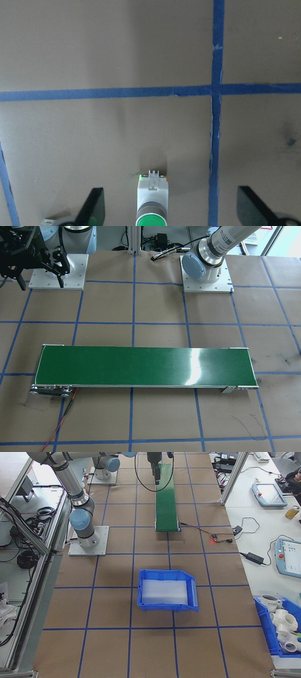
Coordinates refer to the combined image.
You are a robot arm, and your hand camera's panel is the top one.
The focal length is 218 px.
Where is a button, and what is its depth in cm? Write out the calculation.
Pixel: (151, 200)
Edge pixels: (137, 197), (168, 199)
Size in pixels = √((168 - 137)² + (199 - 197)²) = 31 px
Actual size ≈ 2.9 cm
Distance from the camera = focal length × actual size / size in pixels = 218 × 2.9 / 31 = 20.4 cm
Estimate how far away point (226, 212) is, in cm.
24.8
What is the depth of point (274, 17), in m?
0.196
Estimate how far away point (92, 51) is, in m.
0.210
